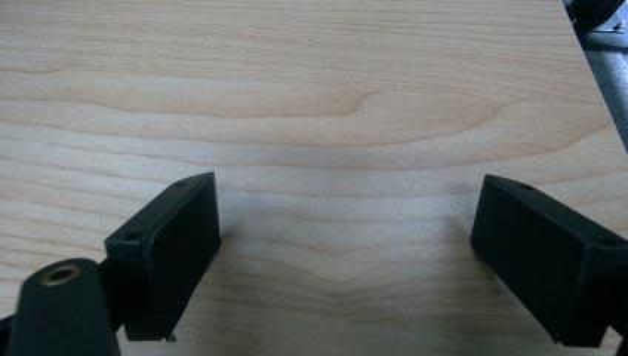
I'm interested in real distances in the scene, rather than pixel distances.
What is the direct line distance between the spot at x=28, y=28 and the spot at x=335, y=303? No need to be exact. Tell me briefly. Answer: I'd say 19 centimeters.
checking depth order, the spot at x=565, y=289 or the spot at x=449, y=34 nearer the camera? Tell me briefly. Answer: The spot at x=565, y=289 is nearer the lens.
How far away does the spot at x=510, y=284 sit from the point where this was shot? No need to be exact. Tell me briefly. Answer: The spot at x=510, y=284 sits about 8 centimeters away.
Tell me how far into the scene the spot at x=28, y=28 sits, measured from the camera. No need to be exact. Tell me briefly. Answer: 15 centimeters, roughly.
I'm trying to tell which is farther from the camera, the spot at x=335, y=303 or the spot at x=394, y=122. Tell me briefly. Answer: Farther: the spot at x=394, y=122
